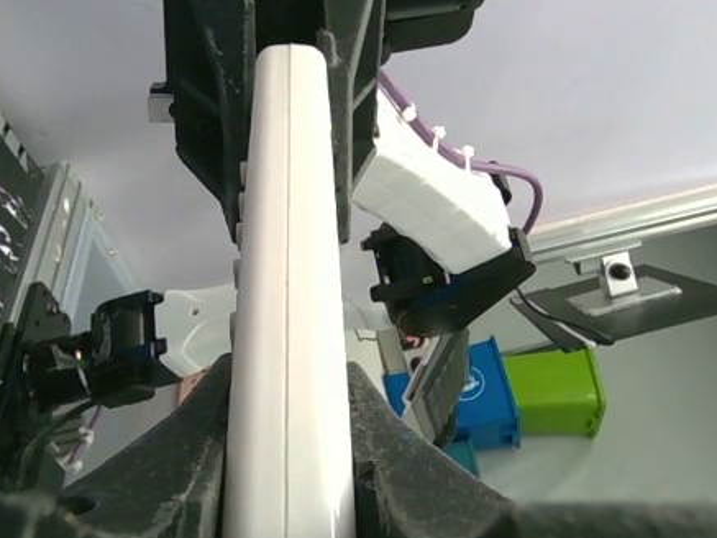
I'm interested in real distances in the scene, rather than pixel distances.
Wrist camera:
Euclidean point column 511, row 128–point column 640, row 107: 15.1 cm.
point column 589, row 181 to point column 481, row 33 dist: 27.6 cm.
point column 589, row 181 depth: 93.1 cm.
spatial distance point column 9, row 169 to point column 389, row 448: 71.1 cm.
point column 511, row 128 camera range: 85.4 cm.
